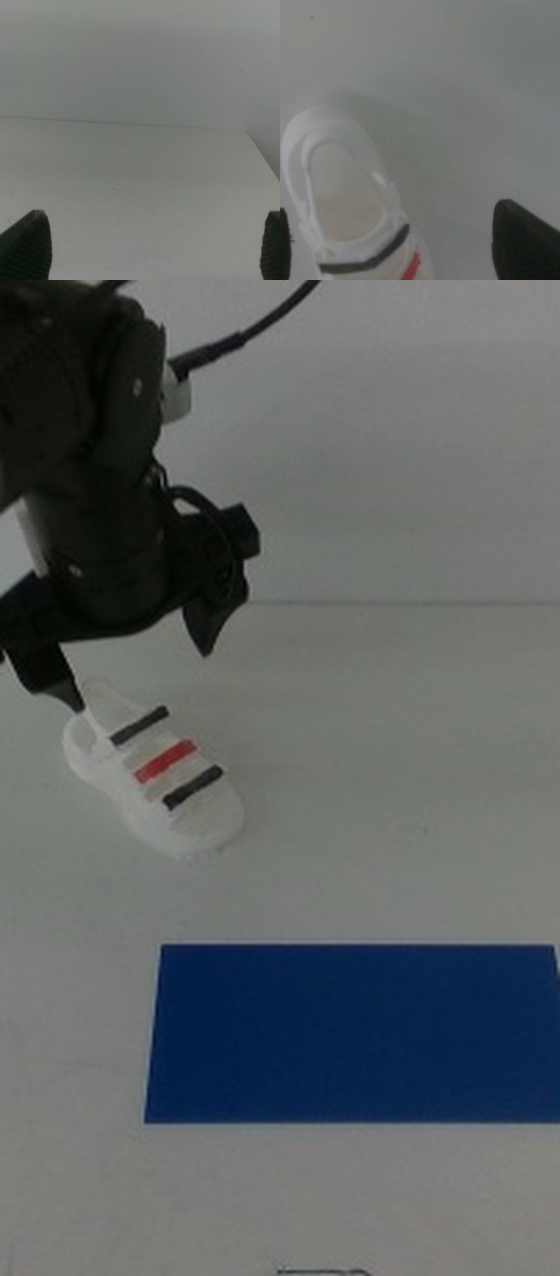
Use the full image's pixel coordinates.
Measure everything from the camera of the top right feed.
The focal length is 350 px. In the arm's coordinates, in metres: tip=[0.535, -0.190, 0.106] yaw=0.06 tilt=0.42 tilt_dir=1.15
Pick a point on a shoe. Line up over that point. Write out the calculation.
Shoe: at (346, 203)
Going straight down, the gripper lands at: (367, 193)
Offset right in the image ≈ -0.011 m
Offset up in the image ≈ -0.005 m
Image right, in the arm's axes = (cos(yaw), sin(yaw)) = (cos(0.06), sin(0.06)) = (0.998, 0.060)
Image up, in the arm's axes = (-sin(yaw), cos(yaw)) = (-0.060, 0.998)
Move = offset right * image right + offset up * image up = -0.011 * (0.998, 0.060) + (-0.005) * (-0.060, 0.998) = (-0.011, -0.006) m
Goal = tip + move = (0.535, -0.190) + (-0.011, -0.006) = (0.524, -0.196) m
Distance to move = sqrt((-0.011)^2 + (-0.006)^2) = 0.013 m
Lined up already (within 0.02 m)? 0.013 < 0.02, so yes
